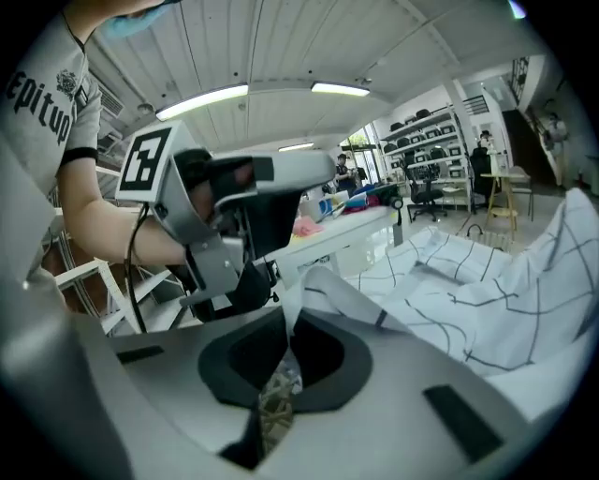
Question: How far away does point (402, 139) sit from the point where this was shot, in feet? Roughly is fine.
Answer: approximately 8ft

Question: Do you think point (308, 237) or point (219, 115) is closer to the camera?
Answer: point (308, 237)

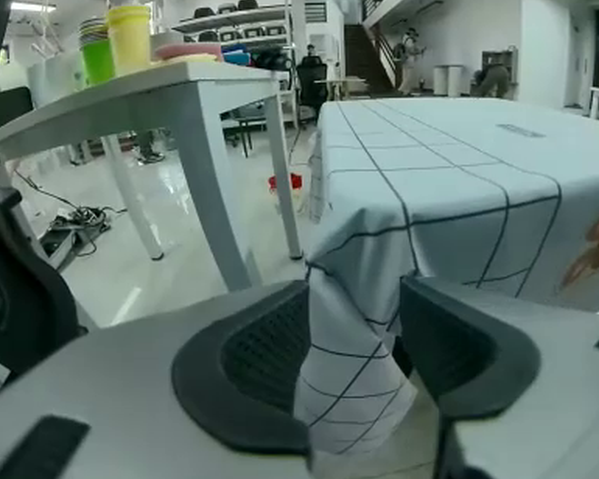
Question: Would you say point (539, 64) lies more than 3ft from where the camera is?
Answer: yes

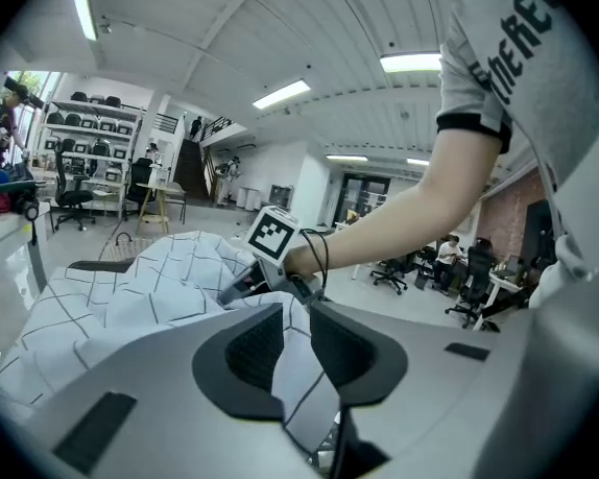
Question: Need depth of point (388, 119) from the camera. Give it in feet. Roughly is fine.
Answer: approximately 8ft

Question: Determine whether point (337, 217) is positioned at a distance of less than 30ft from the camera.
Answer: yes

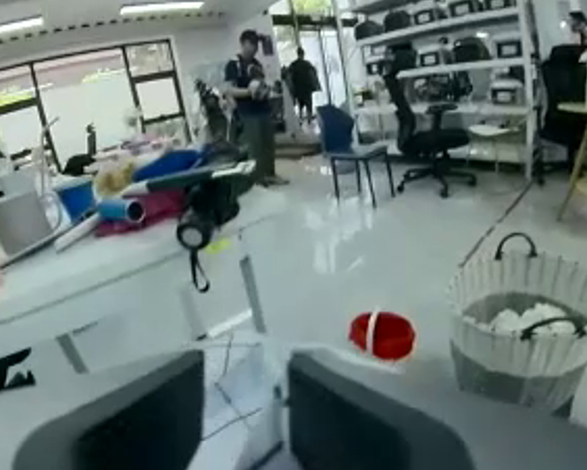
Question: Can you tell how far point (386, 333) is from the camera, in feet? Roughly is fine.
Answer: approximately 3ft

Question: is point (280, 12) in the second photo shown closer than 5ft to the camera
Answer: no

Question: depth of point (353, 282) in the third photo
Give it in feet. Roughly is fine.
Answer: approximately 8ft

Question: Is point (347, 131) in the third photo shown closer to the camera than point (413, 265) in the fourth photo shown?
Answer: no

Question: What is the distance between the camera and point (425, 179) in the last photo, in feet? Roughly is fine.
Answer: approximately 10ft

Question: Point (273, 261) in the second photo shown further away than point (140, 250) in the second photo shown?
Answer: no

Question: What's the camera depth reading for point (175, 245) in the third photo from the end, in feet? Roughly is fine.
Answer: approximately 4ft

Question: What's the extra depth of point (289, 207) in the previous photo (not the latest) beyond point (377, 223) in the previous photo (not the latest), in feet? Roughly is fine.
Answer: approximately 14ft

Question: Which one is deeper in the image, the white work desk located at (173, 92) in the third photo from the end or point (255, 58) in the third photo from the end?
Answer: point (255, 58) in the third photo from the end

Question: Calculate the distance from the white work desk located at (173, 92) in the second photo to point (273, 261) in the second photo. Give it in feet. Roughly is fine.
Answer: approximately 3ft

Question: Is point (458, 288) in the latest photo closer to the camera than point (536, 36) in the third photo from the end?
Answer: yes

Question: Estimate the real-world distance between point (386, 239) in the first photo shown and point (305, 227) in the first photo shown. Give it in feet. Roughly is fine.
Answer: approximately 7ft

